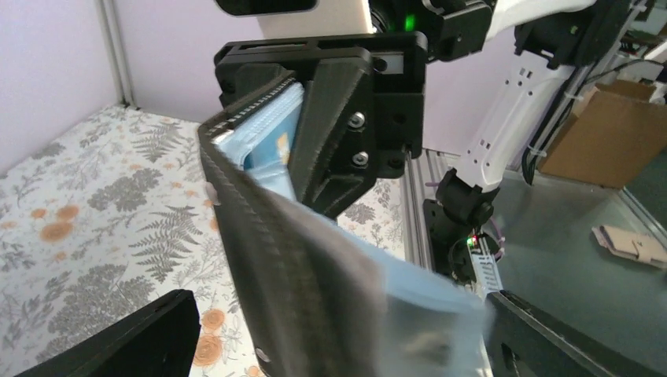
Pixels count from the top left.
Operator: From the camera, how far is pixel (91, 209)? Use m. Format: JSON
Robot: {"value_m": 0.550}
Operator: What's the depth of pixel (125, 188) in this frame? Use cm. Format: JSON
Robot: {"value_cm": 59.8}
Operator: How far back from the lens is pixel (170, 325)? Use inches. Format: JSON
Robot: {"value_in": 3.2}
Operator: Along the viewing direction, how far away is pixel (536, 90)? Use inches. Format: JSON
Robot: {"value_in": 16.8}
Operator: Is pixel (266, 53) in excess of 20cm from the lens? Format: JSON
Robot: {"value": false}
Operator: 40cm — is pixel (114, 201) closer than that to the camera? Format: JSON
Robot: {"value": false}
